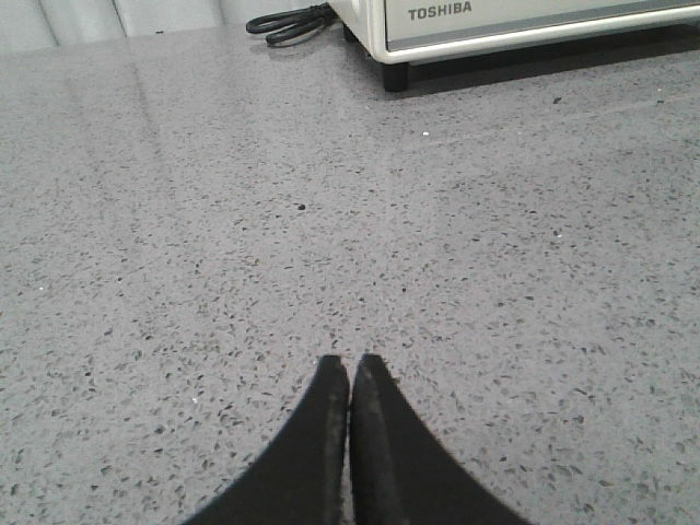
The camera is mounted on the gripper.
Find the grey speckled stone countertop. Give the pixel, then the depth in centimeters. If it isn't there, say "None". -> (329, 219), 25 cm
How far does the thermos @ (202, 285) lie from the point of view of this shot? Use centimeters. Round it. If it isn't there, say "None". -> None
